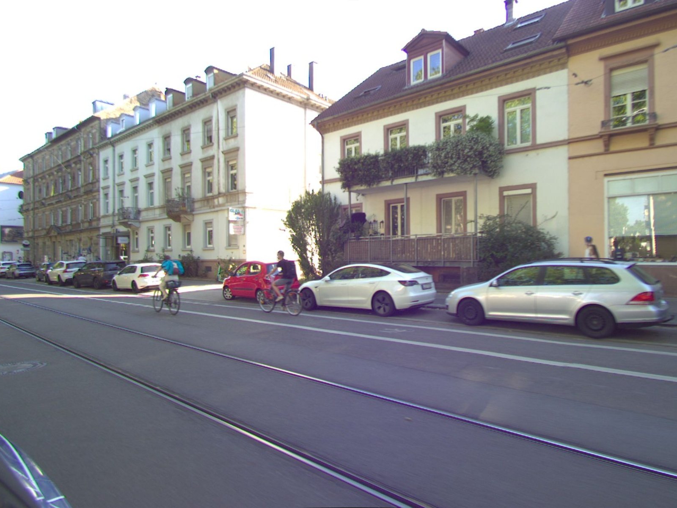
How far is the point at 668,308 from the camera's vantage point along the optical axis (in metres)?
7.46

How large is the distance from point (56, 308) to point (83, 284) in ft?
44.6

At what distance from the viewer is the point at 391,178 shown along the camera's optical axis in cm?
1705

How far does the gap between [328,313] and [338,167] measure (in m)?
8.29

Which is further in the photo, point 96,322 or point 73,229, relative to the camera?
point 73,229

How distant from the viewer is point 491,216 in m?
15.6

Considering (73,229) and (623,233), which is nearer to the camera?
(623,233)

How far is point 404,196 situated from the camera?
18.4 metres

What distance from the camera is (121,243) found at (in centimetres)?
3746

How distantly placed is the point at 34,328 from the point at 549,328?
11.4 meters

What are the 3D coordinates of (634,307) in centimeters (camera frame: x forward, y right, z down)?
(751, 542, 95)

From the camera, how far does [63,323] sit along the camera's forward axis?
34.9ft

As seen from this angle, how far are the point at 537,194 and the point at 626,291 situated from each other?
7734mm

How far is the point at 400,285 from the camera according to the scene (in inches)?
436

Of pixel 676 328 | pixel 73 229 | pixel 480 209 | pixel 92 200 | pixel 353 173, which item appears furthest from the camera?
pixel 73 229

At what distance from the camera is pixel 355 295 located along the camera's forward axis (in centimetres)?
1194

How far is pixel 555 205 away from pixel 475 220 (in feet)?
8.98

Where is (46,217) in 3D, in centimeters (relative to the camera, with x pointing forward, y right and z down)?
(5428, -3640, -445)

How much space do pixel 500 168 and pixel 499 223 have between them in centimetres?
213

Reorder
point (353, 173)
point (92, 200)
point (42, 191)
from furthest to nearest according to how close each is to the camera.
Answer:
point (42, 191) → point (92, 200) → point (353, 173)

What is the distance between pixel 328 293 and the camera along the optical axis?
12.6 meters

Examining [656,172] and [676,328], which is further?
[656,172]

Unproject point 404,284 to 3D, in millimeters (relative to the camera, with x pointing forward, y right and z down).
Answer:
(11042, 1754, 771)
